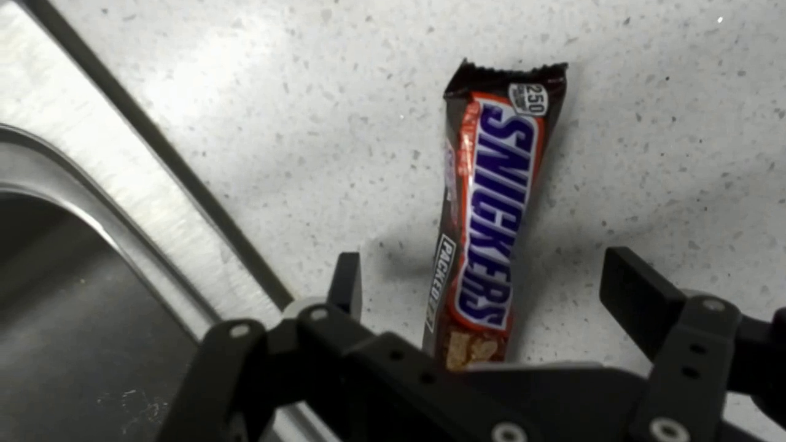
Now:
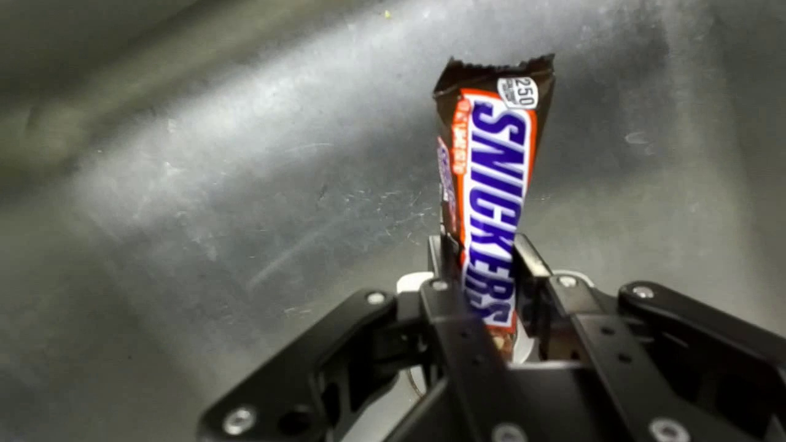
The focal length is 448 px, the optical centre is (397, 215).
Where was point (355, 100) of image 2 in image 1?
[82, 335]
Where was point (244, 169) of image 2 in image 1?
[20, 387]
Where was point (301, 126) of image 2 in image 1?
[51, 355]
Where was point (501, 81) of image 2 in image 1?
moved
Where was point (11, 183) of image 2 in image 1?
out of view
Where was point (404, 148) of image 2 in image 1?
[127, 361]
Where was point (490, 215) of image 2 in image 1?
moved
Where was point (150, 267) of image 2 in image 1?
out of view
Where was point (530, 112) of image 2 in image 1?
moved
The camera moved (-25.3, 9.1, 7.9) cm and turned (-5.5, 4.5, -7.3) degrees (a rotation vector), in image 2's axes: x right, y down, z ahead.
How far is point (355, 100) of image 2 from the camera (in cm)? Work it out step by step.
In image 1: (82, 335)
Lens distortion: small
With the camera's turn undone = (82, 335) rotated by (5.5, -4.5, 7.3) degrees = (22, 251)
Shift in x = 22 - 355 = -333 px
Pixels from centre = 22 - 397 = -375 px
Depth = (focal length * move right - pixels from centre * move ahead) / shift = (448 * (-25.3) - (-375) * 7.9) / (-333) = (-11334.4 - (-2962.5)) / (-333) = -8371.9 / (-333) = 25.1 cm
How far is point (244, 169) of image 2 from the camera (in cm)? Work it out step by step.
In image 1: (20, 387)
Lens distortion: small
With the camera's turn undone = (20, 387) rotated by (5.5, -4.5, 7.3) degrees = (-50, 297)
Shift in x = -50 - 244 = -294 px
Pixels from centre = -50 - 397 = -447 px
Depth = (focal length * move right - pixels from centre * move ahead) / shift = (448 * (-25.3) - (-447) * 7.9) / (-294) = (-11334.4 - (-3531.3)) / (-294) = -7803.1 / (-294) = 26.5 cm
